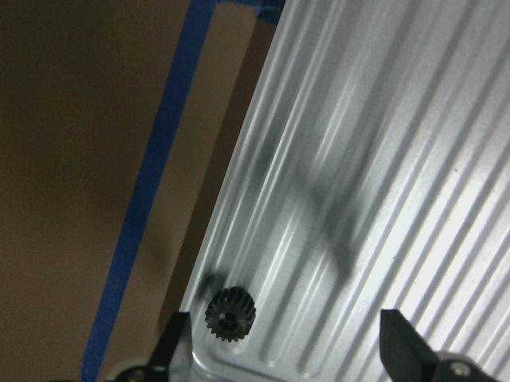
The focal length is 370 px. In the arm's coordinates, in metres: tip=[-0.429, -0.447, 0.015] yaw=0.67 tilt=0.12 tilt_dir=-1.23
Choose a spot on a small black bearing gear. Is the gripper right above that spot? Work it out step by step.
Small black bearing gear: at (231, 309)
Where the gripper would land: (283, 310)
Error right in the picture: about -0.023 m
Error up in the picture: about 0.007 m
Picture right, in the arm's axes = (cos(yaw), sin(yaw)) = (cos(0.67), sin(0.67)) = (0.784, 0.621)
Picture up, in the arm's axes = (-sin(yaw), cos(yaw)) = (-0.621, 0.784)
Move = error right * picture right + error up * picture up = -0.023 * (0.784, 0.621) + 0.007 * (-0.621, 0.784) = (-0.022, -0.009) m
New position = tip + move = (-0.429, -0.447) + (-0.022, -0.009) = (-0.451, -0.456) m
Distance to move = sqrt((-0.022)^2 + (-0.009)^2) = 0.024 m
Lined up (within 0.02 m)? 0.024 >= 0.02, so no
